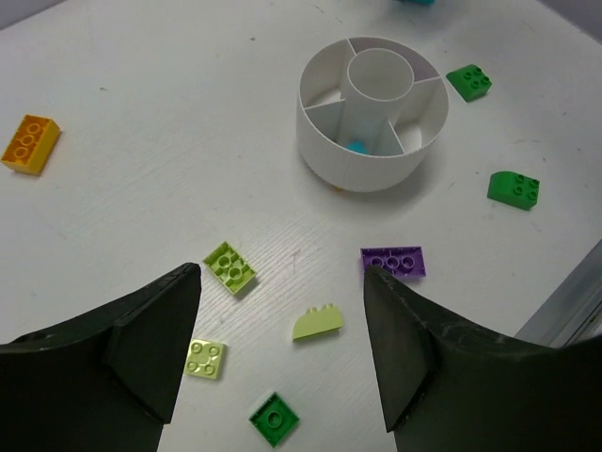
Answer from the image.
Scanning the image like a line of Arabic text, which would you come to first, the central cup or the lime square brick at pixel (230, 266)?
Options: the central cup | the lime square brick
the central cup
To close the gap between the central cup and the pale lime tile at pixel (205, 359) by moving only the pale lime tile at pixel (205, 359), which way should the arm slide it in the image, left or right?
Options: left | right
right
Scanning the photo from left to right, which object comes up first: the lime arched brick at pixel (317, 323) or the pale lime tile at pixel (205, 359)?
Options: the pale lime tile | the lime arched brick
the pale lime tile
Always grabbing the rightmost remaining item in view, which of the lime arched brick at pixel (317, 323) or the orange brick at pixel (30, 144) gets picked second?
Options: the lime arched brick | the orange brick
the orange brick
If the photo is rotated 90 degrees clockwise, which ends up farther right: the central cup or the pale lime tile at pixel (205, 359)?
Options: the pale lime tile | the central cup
the central cup
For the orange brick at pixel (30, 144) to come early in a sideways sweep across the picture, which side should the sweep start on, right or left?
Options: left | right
left
